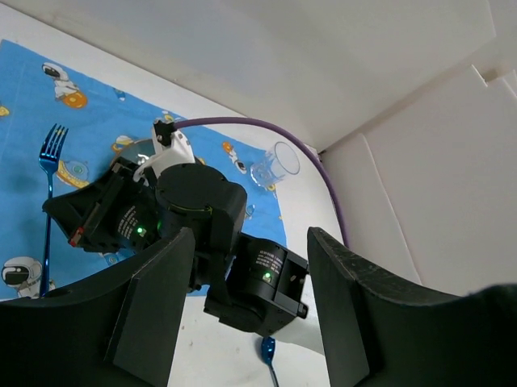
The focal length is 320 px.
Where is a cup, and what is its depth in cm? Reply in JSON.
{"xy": [279, 164], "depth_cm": 69.0}
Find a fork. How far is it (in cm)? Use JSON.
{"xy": [52, 144], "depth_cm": 41.1}
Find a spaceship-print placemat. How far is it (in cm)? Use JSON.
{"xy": [44, 93], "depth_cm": 45.4}
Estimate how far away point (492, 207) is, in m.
0.750
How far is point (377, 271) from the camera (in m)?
0.089
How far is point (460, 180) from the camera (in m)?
0.804
